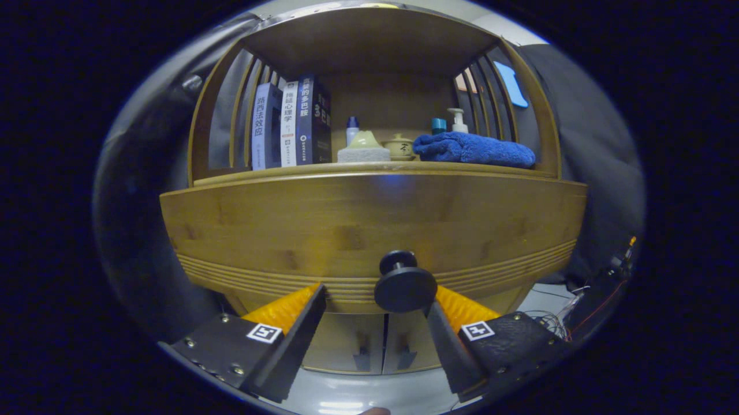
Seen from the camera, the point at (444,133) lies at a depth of 25.1 cm.
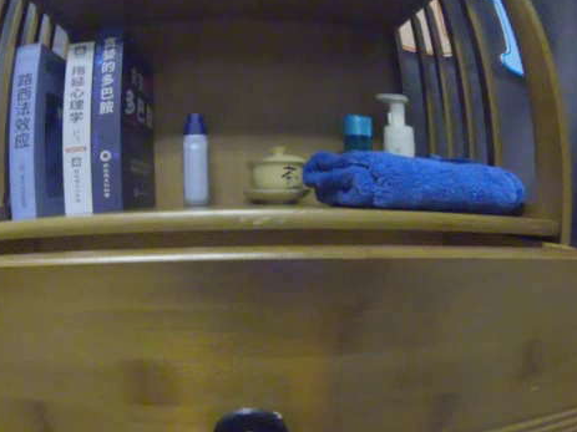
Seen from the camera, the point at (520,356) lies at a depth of 14.1 cm.
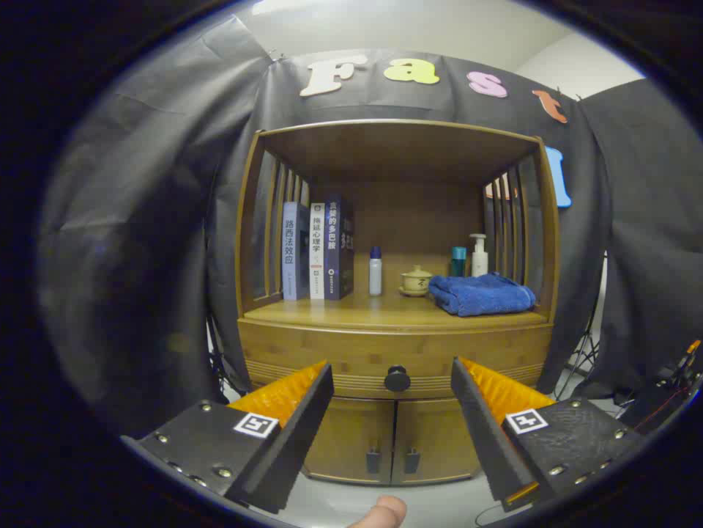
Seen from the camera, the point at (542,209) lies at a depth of 32.1 cm.
